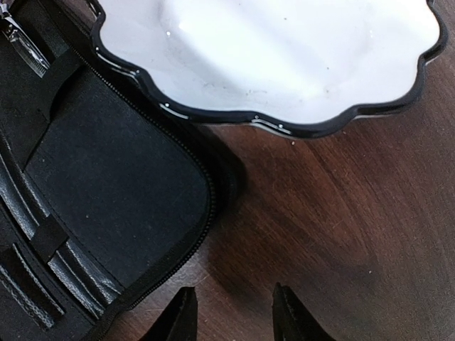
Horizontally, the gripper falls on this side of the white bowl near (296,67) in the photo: left
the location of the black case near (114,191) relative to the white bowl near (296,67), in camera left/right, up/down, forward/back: 8.3 cm left, 5.4 cm down and 1.0 cm forward
